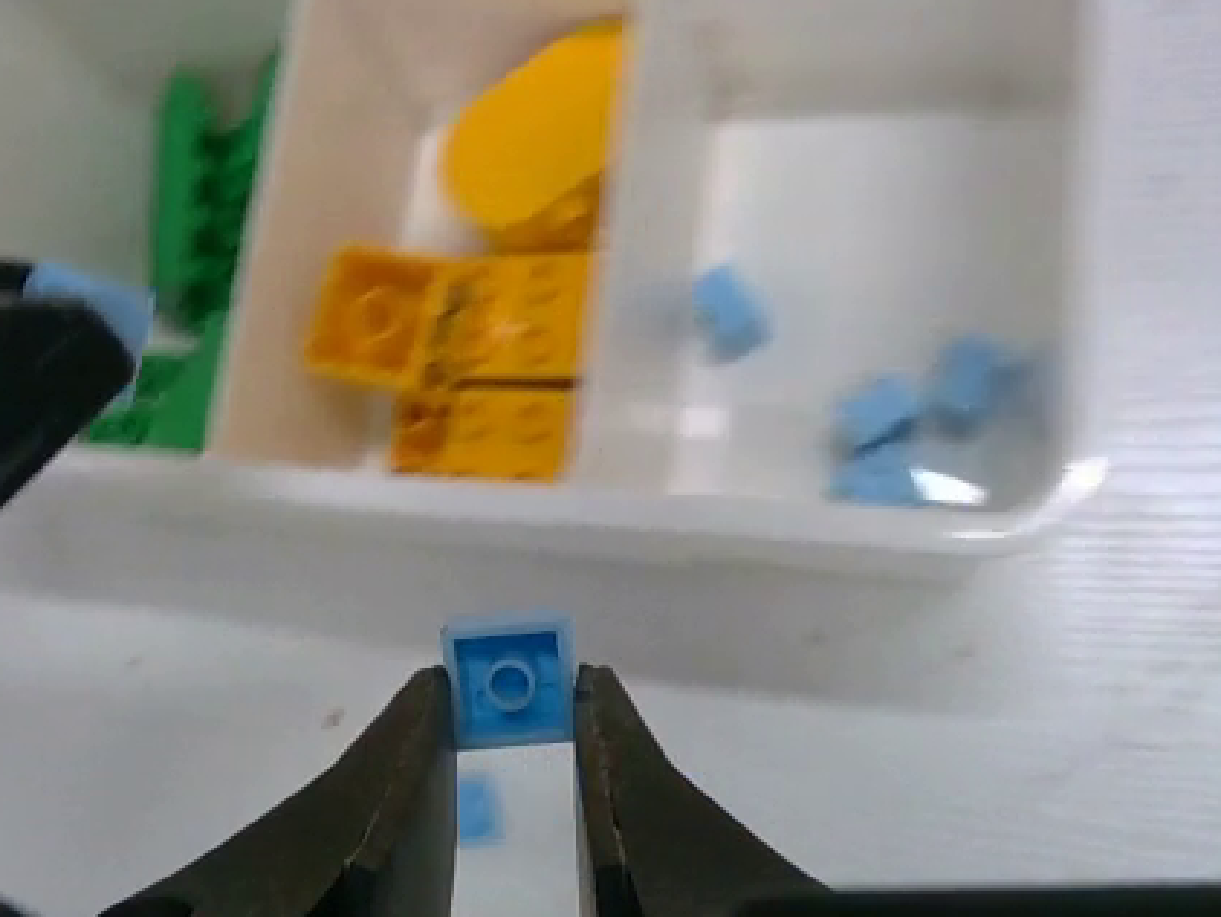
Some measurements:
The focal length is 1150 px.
In a copy of this image mirrored top-to-bottom, is the small light blue lego at pixel column 510, row 663 to the right or left of the tiny light blue brick at pixel column 973, row 368?
a: left
b: right
-> a
After mirroring the image left-to-right, would the small light blue lego at pixel column 510, row 663 sit to the right or left of the tiny light blue brick at pixel column 973, row 368?
a: right
b: left
-> a
Of the tiny light blue brick at pixel column 973, row 368 and the small light blue lego at pixel column 510, row 663, is the tiny light blue brick at pixel column 973, row 368 the one that isn't nearer the camera?
a: yes
b: no
-> a
